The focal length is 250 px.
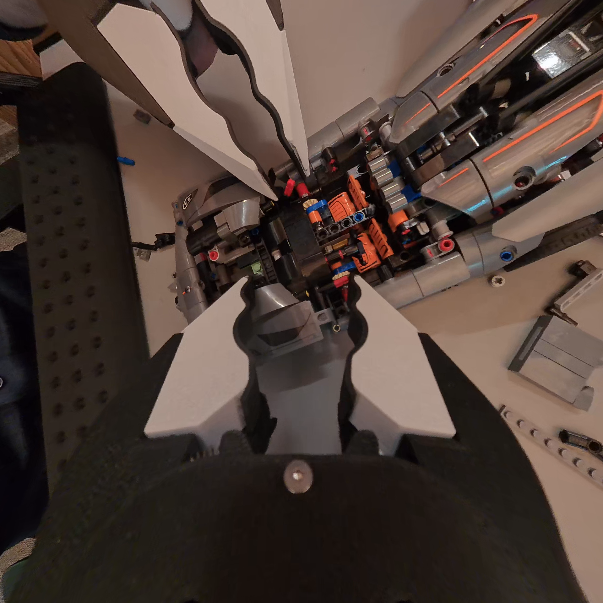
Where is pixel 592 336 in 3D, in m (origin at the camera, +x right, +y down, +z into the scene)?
(0.168, 0.020, 0.146)

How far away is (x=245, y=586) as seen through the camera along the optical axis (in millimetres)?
37

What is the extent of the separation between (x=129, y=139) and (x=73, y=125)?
47 mm

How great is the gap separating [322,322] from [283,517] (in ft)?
0.34

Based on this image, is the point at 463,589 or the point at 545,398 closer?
the point at 463,589

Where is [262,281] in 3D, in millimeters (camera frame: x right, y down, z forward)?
(-25, -13, 164)

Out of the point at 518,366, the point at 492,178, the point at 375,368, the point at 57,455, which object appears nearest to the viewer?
the point at 375,368

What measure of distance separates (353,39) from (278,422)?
0.32 meters

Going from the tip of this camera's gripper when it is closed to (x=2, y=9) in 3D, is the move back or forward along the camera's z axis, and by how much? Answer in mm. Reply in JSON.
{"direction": "forward", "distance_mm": 23}

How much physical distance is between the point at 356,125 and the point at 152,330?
219 mm

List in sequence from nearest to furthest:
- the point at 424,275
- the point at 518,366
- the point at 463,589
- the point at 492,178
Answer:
the point at 463,589
the point at 492,178
the point at 424,275
the point at 518,366

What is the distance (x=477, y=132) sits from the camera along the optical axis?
4.35 inches

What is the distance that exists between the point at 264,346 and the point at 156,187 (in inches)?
7.71

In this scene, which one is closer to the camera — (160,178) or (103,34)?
(103,34)

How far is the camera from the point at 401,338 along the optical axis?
89mm

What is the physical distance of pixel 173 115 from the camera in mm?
125

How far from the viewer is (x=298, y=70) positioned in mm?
219

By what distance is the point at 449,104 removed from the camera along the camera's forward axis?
11.4 centimetres

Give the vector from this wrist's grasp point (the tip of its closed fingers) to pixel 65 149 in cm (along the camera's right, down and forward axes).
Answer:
(-22.2, -12.8, 8.5)

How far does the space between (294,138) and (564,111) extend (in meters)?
0.11

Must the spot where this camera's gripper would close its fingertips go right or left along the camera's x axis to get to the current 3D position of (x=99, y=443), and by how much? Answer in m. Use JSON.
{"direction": "left", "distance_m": 0.047}

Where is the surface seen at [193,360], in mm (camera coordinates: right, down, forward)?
(-34, 19, 80)

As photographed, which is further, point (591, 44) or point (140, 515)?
point (591, 44)

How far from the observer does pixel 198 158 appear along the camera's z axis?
23.1 centimetres

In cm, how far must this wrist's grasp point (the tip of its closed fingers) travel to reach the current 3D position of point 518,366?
14.2

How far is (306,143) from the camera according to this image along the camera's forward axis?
14.9cm

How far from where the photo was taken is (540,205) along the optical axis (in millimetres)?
103
